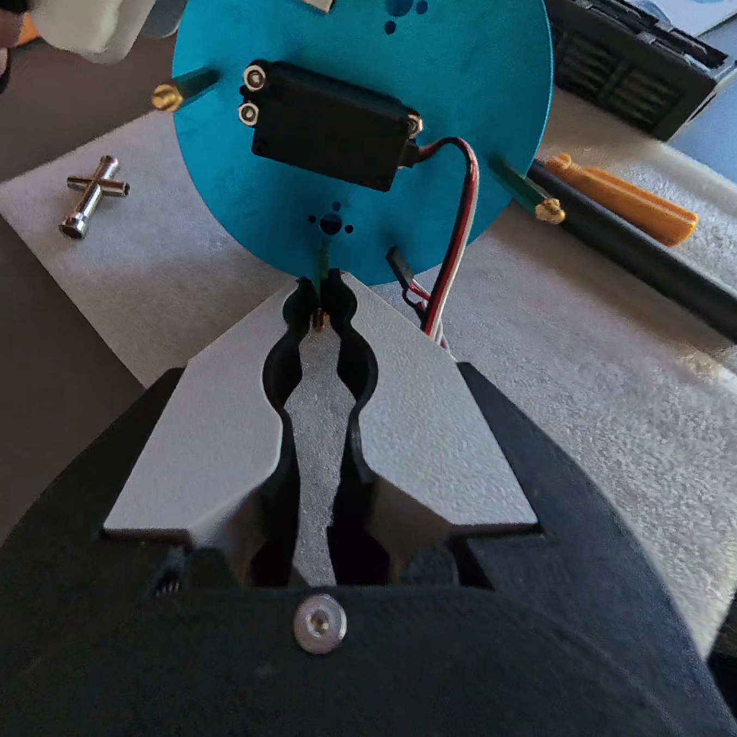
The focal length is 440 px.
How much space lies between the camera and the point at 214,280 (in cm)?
17.9

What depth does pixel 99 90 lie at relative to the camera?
213 mm

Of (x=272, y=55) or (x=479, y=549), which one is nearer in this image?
(x=479, y=549)

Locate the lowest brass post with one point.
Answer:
(318, 319)

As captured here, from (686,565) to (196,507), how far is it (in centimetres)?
16.6

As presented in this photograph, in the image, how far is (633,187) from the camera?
20.9 cm

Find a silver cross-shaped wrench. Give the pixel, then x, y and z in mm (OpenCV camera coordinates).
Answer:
[96, 196], at (-123, -77, 178)

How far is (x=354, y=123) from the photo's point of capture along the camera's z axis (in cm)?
12.0

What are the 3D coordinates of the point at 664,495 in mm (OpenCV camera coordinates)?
(102, 43, 172)

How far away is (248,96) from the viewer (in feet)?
0.40

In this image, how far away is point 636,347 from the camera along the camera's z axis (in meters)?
0.19

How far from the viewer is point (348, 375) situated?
4.30 inches

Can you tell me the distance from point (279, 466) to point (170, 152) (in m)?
0.20

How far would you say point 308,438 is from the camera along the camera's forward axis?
6.33 inches

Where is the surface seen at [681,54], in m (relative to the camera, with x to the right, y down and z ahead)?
(0.160, -0.163, 0.225)

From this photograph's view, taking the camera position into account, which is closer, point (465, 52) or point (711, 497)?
point (465, 52)

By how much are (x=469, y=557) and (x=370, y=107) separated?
0.372 feet

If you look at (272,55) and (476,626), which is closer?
(476,626)

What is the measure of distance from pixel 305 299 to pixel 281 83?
0.204ft

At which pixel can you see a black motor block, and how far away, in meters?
(330, 129), 0.121 meters
